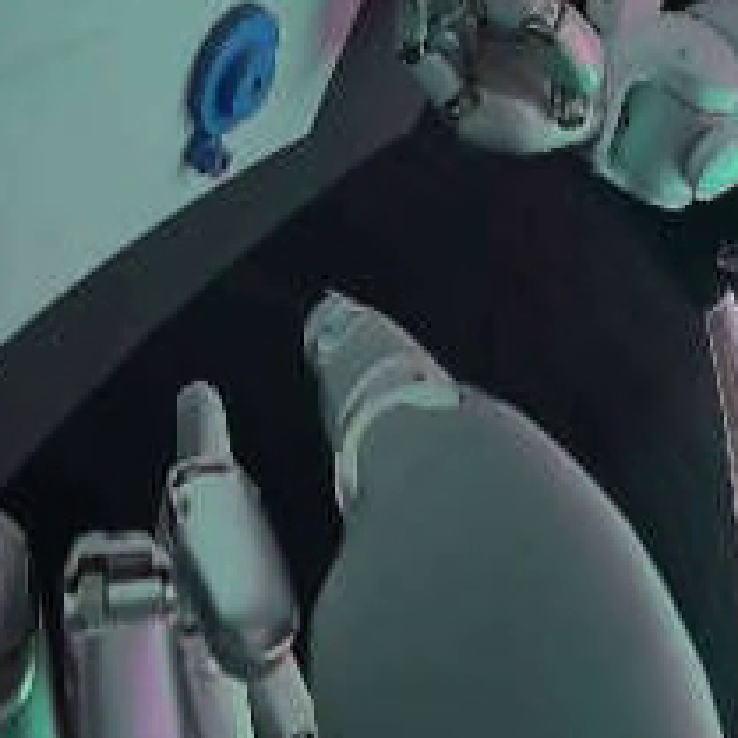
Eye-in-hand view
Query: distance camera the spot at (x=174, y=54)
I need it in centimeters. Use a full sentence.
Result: The camera is separated from the spot at (x=174, y=54) by 19.5 cm.
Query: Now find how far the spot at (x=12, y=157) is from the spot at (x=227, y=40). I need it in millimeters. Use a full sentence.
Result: The spot at (x=227, y=40) and the spot at (x=12, y=157) sit about 112 mm from each other.
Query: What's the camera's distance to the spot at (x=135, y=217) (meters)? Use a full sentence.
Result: The distance between the lens and the spot at (x=135, y=217) is 0.243 m.
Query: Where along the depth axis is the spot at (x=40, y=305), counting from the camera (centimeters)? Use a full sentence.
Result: Measured from the camera, the spot at (x=40, y=305) is 20.1 cm away.
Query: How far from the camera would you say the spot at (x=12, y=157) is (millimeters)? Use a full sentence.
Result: The camera is separated from the spot at (x=12, y=157) by 139 mm.
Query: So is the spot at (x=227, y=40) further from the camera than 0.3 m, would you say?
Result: no
